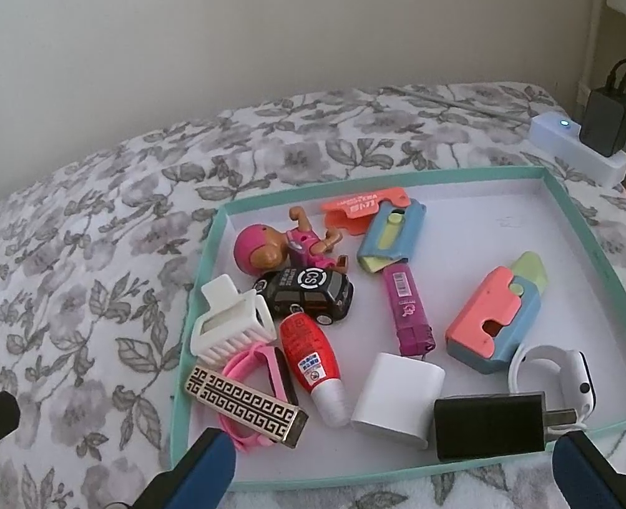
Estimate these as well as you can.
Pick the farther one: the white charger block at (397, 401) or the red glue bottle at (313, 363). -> the red glue bottle
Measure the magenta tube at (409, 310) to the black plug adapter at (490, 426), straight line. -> 93 mm
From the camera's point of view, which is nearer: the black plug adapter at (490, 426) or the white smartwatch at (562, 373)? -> the black plug adapter
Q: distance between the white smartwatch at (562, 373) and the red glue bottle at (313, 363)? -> 149 mm
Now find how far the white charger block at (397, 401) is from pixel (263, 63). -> 550 mm
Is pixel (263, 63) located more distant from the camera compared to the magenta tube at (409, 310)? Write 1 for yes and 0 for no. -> 1
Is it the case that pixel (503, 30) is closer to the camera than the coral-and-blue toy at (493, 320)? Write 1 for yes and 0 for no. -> 0
